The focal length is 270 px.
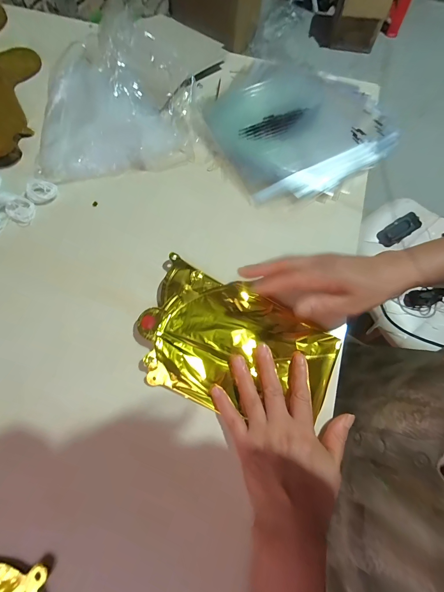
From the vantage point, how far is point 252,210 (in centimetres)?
38.4

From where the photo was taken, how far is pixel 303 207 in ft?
1.27

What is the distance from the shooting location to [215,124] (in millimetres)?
428

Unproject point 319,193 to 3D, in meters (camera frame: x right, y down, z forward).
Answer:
(0.138, -0.145, 0.387)

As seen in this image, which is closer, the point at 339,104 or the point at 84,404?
the point at 84,404

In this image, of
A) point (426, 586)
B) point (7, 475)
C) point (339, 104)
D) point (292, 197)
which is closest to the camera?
point (426, 586)

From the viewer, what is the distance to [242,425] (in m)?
0.28

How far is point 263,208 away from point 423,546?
14.32 inches

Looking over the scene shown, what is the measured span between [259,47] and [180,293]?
7.493ft

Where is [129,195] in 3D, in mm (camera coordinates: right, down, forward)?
(-135, -147, 399)

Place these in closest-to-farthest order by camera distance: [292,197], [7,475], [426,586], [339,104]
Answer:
[426,586] → [7,475] → [292,197] → [339,104]

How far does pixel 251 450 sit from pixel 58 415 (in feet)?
0.67

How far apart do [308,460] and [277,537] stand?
0.06 m

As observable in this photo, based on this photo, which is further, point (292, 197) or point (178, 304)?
point (292, 197)

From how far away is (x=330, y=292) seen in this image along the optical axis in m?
0.28

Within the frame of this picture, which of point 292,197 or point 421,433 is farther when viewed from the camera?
point 292,197

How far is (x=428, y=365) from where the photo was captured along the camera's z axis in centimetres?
27.0

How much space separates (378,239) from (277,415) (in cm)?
68.7

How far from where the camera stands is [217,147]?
16.42 inches

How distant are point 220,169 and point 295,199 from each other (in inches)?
4.78

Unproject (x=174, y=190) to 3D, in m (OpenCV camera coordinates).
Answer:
(-0.070, -0.157, 0.407)

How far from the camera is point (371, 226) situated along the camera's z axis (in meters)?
0.78

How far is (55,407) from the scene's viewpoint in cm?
29.3
